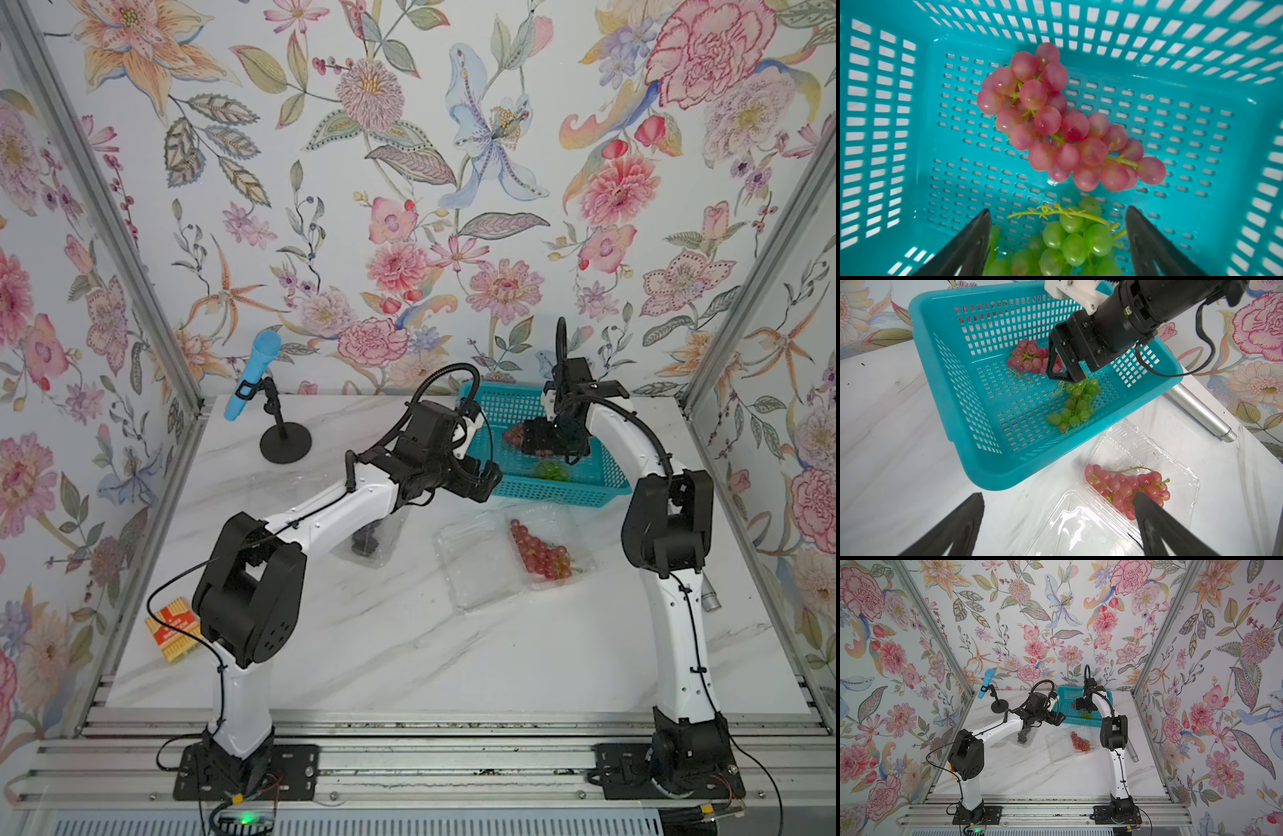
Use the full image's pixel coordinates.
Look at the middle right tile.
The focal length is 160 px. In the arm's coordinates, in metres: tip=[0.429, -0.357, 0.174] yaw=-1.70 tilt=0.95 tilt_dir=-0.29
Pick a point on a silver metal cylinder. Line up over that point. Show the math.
Silver metal cylinder: pixel (1199, 413)
Going straight down, the gripper lands at: (1035, 498)
Offset right in the picture ~ 0.354 m
Offset up in the picture ~ 0.161 m
Picture right, in the arm's axes = (cos(yaw), sin(yaw)) = (cos(-1.70), sin(-1.70)) = (-0.129, -0.992)
Picture up, in the arm's axes = (-sin(yaw), cos(yaw)) = (0.992, -0.129)
Move = offset right * picture right + offset up * picture up = 0.354 * (-0.129, -0.992) + 0.161 * (0.992, -0.129) = (0.114, -0.372) m
Goal = tip + move = (0.429, -0.357) + (0.114, -0.372) = (0.543, -0.729) m
Distance to move = sqrt(0.114**2 + (-0.372)**2) = 0.389 m
Lined up to begin with (within 0.02 m)? 0.389 >= 0.02, so no
